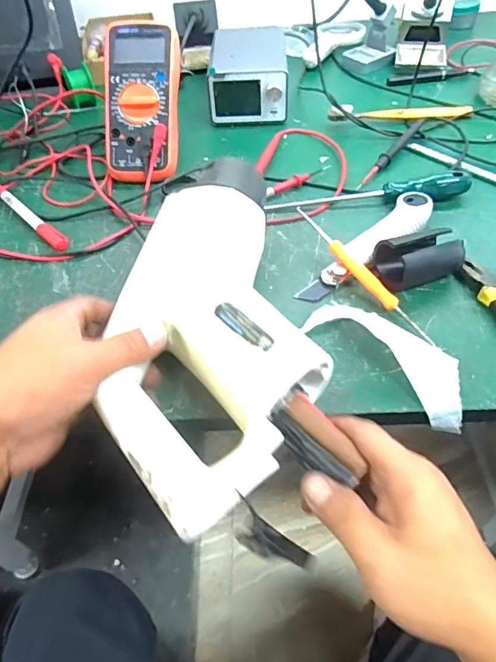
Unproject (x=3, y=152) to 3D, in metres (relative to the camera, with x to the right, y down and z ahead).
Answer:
(-0.297, -0.217, 0.564)

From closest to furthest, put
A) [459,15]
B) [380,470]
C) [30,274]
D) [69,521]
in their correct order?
[380,470]
[30,274]
[459,15]
[69,521]

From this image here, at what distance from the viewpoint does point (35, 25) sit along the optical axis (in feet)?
2.098

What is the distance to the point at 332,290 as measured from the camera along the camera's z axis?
1.321 ft

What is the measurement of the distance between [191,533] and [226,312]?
131 millimetres

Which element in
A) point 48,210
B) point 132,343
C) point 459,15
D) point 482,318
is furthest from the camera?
point 459,15

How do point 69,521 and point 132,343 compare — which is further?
point 69,521

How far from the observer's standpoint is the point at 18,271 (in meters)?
0.439

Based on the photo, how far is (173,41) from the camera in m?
0.518

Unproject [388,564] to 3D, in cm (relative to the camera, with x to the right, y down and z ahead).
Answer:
(6.8, 11.3, 22.4)

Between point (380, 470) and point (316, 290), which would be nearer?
point (380, 470)

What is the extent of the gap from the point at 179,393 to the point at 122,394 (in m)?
0.062

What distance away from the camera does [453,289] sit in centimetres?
40.1

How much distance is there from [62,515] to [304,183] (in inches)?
36.85

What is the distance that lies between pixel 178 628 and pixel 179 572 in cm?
9.9

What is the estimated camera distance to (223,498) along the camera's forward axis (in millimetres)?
260

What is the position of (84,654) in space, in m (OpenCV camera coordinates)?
(-0.157, 0.310, 0.446)

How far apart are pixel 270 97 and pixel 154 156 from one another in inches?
7.07

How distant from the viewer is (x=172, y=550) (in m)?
0.999

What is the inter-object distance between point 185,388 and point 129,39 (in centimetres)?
41.3

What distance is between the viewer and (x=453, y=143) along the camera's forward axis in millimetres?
553

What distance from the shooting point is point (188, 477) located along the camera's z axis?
0.827ft

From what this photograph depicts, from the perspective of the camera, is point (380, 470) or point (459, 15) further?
point (459, 15)
